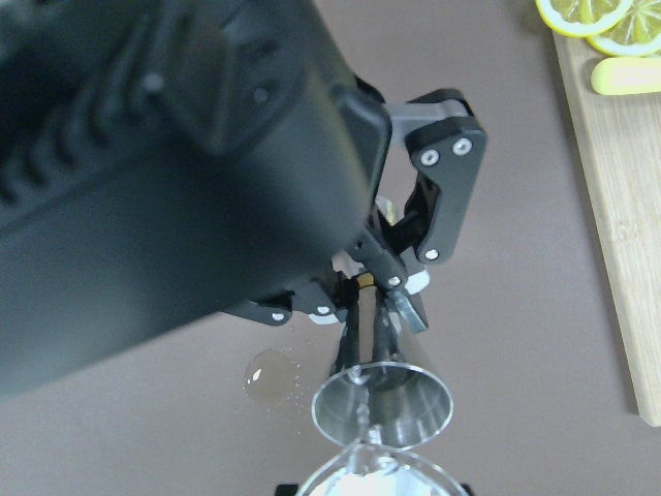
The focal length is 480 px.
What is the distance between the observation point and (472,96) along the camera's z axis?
326 millimetres

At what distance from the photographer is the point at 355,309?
183 mm

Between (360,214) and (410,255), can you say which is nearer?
(360,214)

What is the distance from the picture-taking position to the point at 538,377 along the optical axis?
13.91 inches

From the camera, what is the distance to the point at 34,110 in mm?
60

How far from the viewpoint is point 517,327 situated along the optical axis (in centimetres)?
34.8

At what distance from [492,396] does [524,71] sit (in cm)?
23.3

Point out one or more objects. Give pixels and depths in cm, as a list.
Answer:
- jigger (381,398): 17.2 cm

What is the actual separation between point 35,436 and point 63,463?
32mm

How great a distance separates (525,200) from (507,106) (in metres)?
0.066

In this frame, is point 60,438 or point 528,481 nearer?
point 528,481

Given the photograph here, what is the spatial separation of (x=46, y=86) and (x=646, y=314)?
369 millimetres

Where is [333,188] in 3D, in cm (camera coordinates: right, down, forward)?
(0.0, -0.8, 6.3)

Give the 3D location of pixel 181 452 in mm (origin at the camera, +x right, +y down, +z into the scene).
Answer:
(-122, 167, 387)

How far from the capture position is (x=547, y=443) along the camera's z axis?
361mm

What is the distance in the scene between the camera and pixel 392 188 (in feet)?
1.117

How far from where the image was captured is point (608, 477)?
361 millimetres

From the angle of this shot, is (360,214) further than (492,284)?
No
